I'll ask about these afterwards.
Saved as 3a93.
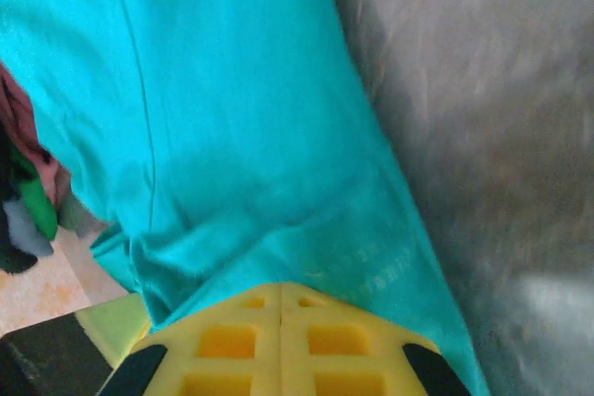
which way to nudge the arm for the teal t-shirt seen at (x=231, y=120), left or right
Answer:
left
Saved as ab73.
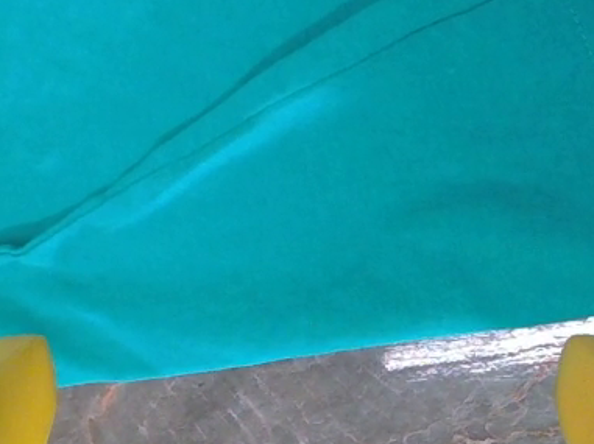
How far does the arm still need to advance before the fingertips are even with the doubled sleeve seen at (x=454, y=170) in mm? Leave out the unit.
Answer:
88
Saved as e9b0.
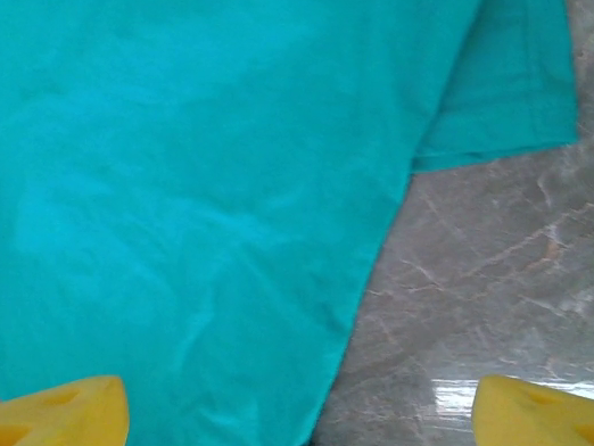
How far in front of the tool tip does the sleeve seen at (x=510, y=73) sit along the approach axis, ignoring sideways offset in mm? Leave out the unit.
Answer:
103
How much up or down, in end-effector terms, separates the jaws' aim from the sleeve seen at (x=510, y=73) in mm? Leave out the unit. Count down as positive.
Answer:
-53
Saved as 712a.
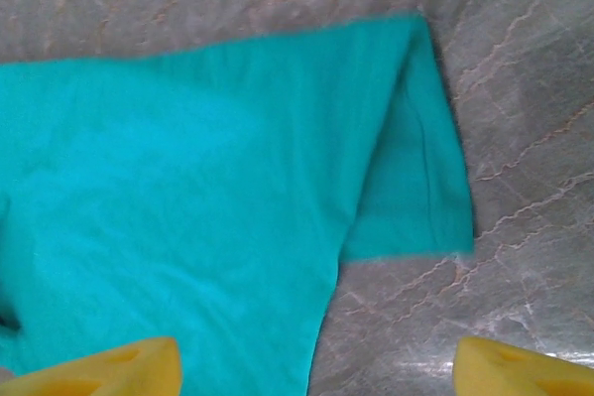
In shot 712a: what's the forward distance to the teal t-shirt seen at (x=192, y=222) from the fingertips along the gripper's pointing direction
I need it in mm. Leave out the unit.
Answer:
134
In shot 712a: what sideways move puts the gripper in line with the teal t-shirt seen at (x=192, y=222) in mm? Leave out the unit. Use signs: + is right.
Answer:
-73
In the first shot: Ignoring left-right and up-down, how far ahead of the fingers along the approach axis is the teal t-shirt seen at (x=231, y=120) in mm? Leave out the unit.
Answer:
34
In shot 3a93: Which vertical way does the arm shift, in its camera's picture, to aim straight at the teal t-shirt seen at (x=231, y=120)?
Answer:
up
